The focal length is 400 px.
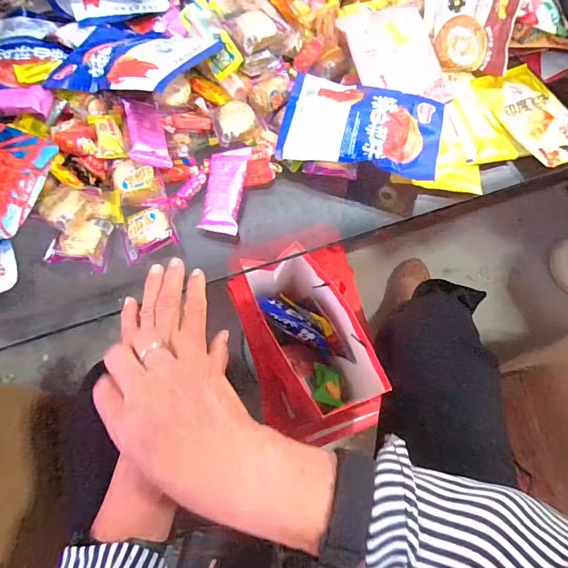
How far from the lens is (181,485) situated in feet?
0.84

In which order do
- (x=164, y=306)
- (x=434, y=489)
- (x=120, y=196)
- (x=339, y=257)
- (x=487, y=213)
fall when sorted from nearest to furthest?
1. (x=434, y=489)
2. (x=164, y=306)
3. (x=120, y=196)
4. (x=339, y=257)
5. (x=487, y=213)

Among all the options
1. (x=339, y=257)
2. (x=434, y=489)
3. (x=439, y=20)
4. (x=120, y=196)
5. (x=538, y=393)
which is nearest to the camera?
(x=434, y=489)

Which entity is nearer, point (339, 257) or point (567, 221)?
point (339, 257)

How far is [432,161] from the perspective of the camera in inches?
16.48

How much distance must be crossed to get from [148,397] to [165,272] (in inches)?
5.78

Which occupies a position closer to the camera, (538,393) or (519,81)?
(519,81)

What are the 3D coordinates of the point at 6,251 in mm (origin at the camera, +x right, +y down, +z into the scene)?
(-279, -35, 412)

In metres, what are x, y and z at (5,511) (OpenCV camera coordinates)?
(-0.339, 0.276, 0.522)

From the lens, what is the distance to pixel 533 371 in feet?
1.81

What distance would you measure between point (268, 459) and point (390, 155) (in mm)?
319

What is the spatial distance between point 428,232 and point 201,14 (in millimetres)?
736

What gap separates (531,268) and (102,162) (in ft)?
3.05

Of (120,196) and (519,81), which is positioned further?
(519,81)

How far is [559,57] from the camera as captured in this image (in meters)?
0.51

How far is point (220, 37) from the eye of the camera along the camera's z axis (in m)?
0.42

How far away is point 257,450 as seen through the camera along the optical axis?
0.851 ft

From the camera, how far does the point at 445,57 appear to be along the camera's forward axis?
47.2 centimetres

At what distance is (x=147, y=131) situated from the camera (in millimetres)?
414

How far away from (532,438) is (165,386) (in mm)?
551

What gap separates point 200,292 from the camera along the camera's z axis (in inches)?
14.94

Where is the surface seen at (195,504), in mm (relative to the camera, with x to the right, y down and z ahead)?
(-54, 134, 256)

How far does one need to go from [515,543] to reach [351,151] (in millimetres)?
352
